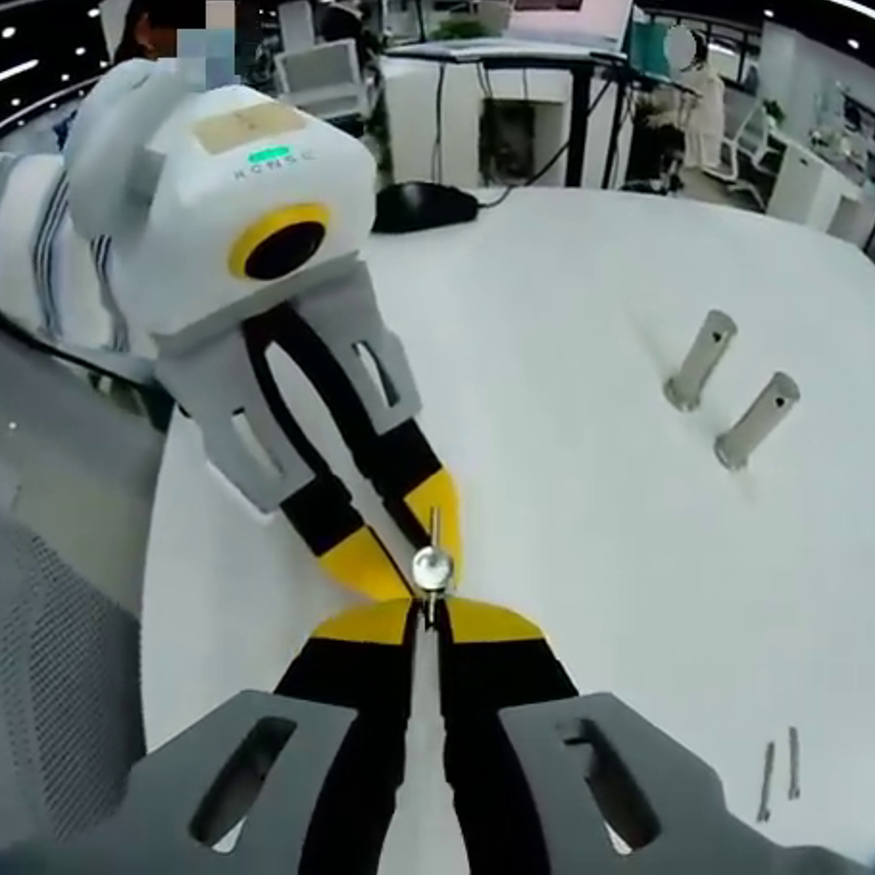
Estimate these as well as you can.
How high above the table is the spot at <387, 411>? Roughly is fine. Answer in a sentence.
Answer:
It's 0.07 m up.
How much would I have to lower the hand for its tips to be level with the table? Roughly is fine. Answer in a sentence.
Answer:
The drop is 0.04 m.
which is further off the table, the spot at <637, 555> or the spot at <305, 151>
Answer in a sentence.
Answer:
It's the spot at <305, 151>.
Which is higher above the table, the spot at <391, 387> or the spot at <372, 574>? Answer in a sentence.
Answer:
The spot at <391, 387> is higher.
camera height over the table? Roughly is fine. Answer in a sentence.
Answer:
The camera is at 0.18 m.
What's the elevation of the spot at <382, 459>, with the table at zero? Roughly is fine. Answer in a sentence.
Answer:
Its height is 0.06 m.
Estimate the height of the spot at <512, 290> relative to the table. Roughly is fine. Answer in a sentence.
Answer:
It's 0.00 m up.
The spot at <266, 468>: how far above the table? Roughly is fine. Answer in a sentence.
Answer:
Its height is 0.07 m.
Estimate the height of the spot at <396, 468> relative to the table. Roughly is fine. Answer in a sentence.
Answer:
Its height is 0.05 m.
